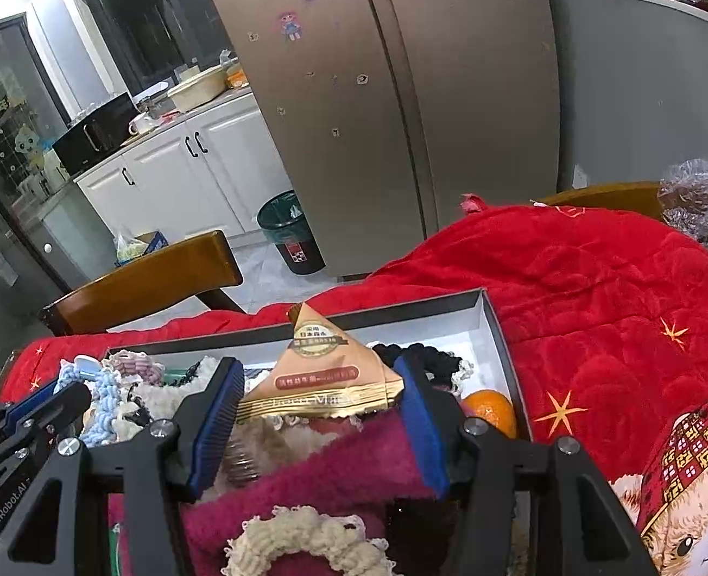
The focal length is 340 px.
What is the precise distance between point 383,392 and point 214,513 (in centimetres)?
9.1

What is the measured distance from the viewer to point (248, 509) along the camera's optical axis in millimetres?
108

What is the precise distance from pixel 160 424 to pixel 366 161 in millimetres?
984

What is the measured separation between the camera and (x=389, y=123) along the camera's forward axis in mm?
864

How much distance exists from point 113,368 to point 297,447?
155mm

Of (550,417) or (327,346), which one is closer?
(327,346)

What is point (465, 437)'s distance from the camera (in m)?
0.076

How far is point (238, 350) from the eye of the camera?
0.754ft

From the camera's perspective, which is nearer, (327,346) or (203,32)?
(327,346)

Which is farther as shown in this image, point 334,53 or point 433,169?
point 433,169

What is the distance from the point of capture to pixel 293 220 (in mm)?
1291

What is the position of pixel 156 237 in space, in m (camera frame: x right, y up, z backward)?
(-1.105, 0.280, -1.623)

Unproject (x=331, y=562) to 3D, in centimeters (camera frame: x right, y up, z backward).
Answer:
(-0.5, -9.9, -9.0)

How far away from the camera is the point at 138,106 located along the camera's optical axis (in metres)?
1.358

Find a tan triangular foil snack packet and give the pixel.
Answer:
[323,374]

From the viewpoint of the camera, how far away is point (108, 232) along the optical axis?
179.0 cm

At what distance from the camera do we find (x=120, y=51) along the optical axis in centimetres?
123.8

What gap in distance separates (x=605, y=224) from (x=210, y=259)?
423mm
